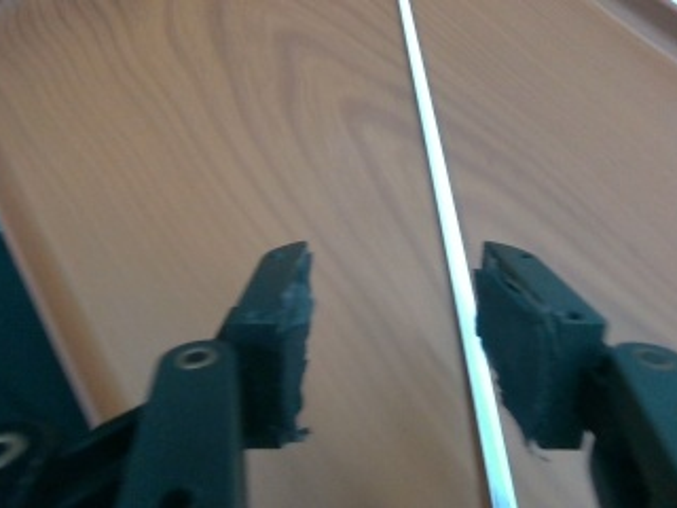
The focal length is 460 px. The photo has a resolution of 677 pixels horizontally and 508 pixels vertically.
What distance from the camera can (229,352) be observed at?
0.232 ft

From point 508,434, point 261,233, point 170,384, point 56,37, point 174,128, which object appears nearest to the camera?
point 170,384

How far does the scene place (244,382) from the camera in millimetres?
74

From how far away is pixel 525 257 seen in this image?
93mm

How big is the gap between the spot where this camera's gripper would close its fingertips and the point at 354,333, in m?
0.052

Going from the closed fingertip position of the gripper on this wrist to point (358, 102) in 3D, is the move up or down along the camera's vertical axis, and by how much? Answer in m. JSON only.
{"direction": "up", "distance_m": 0.070}

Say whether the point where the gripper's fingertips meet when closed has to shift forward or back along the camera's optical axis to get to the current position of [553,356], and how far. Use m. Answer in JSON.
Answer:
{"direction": "back", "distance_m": 0.040}

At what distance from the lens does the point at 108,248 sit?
0.605 ft

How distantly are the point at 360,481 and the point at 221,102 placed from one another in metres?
0.160

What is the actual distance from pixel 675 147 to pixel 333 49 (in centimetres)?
14.4

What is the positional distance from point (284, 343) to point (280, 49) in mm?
172

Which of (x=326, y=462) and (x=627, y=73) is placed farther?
(x=627, y=73)

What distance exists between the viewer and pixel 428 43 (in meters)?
0.198

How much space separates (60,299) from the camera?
0.581 feet

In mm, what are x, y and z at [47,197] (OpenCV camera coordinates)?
(-122, -24, 197)

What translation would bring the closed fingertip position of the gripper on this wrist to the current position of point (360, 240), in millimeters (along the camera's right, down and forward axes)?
(-5, -11, 58)

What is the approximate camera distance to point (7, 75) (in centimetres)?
22.5

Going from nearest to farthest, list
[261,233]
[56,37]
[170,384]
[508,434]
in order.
[170,384] < [508,434] < [261,233] < [56,37]

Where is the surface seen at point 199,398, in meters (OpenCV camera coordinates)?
(-0.018, 0.019, 0.062)

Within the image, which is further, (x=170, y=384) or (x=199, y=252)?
(x=199, y=252)

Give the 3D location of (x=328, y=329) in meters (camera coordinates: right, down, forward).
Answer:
(-0.003, 0.026, 0.161)

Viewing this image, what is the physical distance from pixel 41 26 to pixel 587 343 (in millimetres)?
280

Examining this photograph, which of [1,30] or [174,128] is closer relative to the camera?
[174,128]

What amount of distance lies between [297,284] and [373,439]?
0.272ft

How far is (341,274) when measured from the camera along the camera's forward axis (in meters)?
0.167

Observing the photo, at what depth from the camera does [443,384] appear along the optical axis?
150 mm

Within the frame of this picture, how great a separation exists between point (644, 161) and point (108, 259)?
208 millimetres
